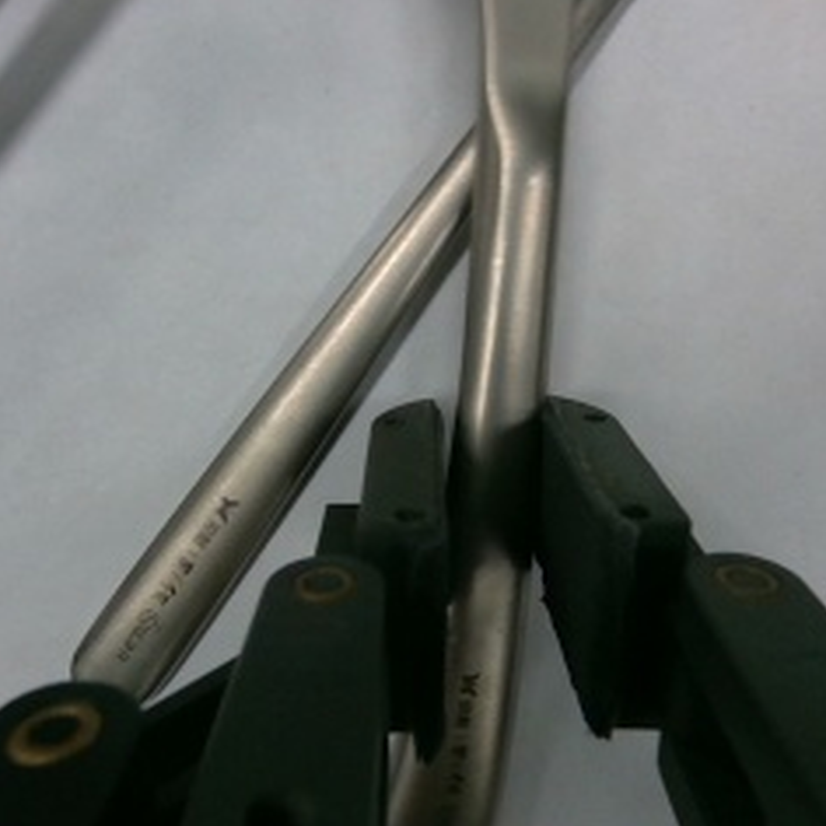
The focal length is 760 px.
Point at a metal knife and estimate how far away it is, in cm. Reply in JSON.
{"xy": [281, 446], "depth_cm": 11.0}
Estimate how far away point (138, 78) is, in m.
0.11
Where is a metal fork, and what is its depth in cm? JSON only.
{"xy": [502, 306], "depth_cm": 9.1}
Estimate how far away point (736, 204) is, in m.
0.11
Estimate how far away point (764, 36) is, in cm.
10.5
